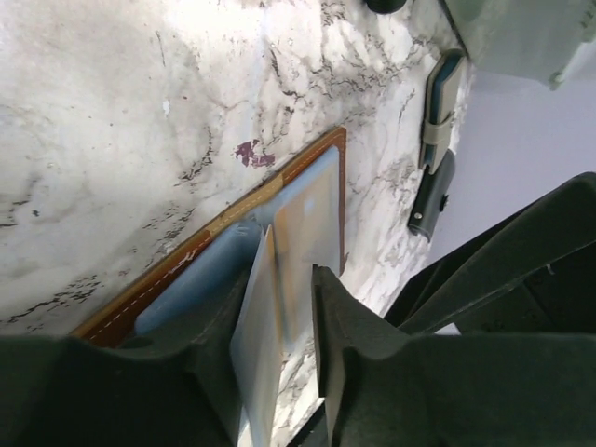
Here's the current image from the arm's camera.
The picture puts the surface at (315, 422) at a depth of 32.8 centimetres.
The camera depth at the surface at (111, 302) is 10.1 centimetres.
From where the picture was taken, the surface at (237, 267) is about 13.7 centimetres away.
